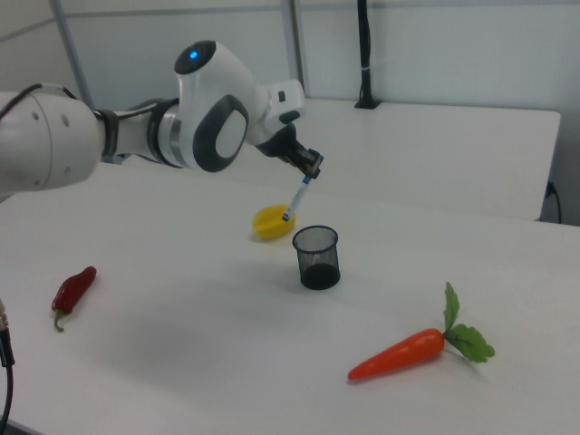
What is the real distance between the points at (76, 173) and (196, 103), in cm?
21.2
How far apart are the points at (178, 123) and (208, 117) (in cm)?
4.6
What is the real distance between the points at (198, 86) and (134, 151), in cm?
14.9
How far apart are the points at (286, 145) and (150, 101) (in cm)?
22.9
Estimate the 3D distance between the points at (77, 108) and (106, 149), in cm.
15.9
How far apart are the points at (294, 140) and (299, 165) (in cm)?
7.0
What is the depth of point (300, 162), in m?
0.987
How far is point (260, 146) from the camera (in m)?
0.911
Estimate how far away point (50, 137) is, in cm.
58.6
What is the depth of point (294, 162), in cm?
97.6
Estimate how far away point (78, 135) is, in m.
0.603
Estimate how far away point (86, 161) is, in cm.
62.0
